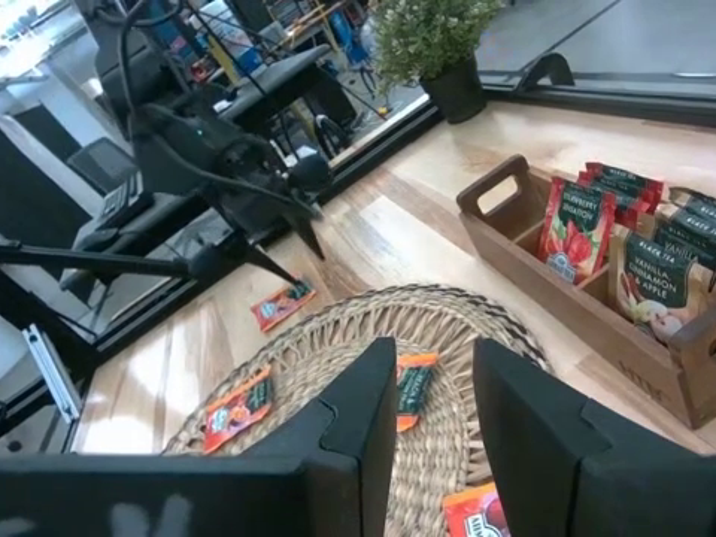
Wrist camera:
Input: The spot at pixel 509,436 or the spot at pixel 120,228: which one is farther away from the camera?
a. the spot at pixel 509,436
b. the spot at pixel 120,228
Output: b. the spot at pixel 120,228
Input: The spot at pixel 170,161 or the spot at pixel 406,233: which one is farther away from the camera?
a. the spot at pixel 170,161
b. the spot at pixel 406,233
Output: b. the spot at pixel 406,233
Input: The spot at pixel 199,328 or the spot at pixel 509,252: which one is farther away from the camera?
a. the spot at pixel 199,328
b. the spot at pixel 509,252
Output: a. the spot at pixel 199,328
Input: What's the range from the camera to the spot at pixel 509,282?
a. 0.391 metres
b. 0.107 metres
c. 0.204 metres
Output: a. 0.391 metres
